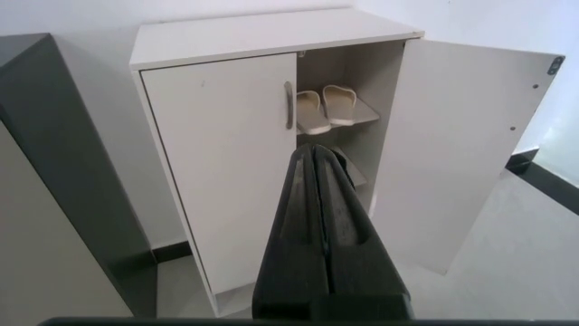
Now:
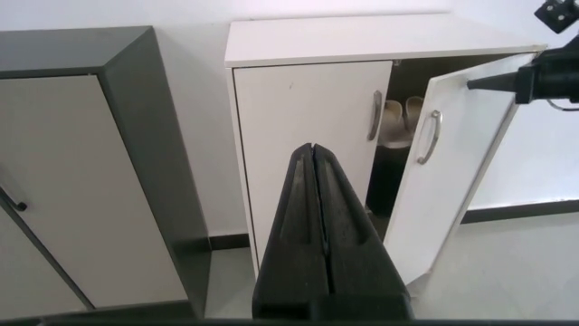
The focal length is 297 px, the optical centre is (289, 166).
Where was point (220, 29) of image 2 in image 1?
[129, 33]
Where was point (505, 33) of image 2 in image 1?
[394, 22]
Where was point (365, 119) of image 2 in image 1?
[281, 110]
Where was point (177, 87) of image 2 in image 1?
[91, 97]
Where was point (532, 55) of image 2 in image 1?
[415, 40]
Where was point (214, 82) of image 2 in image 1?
[132, 89]
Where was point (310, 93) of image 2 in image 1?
[223, 89]
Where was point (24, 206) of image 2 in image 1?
out of view
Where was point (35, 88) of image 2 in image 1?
out of view
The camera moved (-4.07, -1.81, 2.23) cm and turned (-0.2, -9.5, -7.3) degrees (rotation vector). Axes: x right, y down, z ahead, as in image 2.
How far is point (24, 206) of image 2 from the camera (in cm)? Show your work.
Match in image 1: out of view, so can't triangulate
Depth by eye ≈ 49.2 cm
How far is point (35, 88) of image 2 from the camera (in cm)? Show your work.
Match in image 1: out of view, so can't triangulate
Depth by eye ≈ 38.6 cm
